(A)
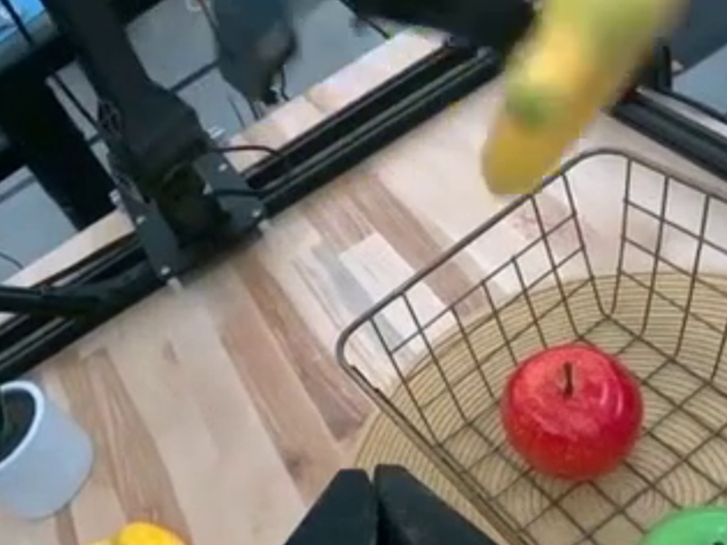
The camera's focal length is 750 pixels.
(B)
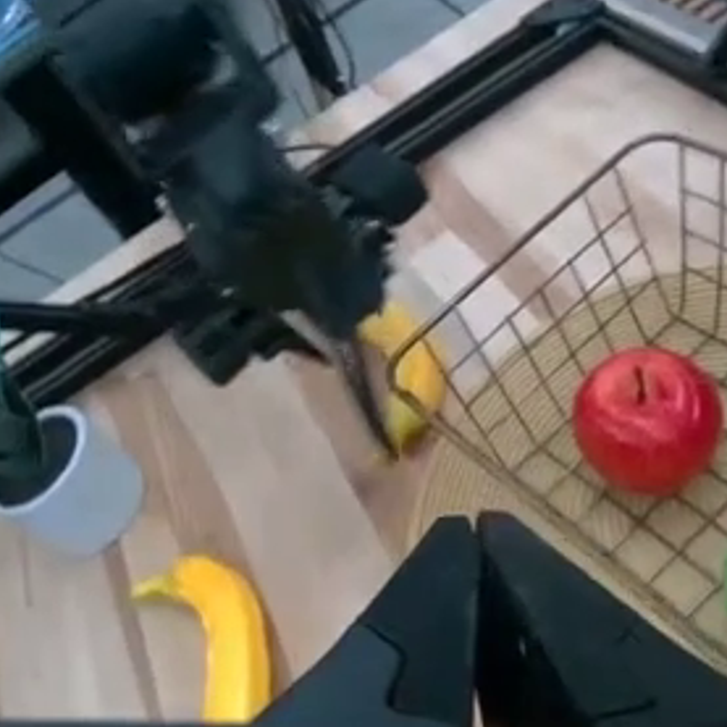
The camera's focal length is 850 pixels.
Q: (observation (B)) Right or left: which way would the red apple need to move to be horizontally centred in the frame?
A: left
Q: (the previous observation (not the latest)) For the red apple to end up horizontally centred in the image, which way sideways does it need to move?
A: left
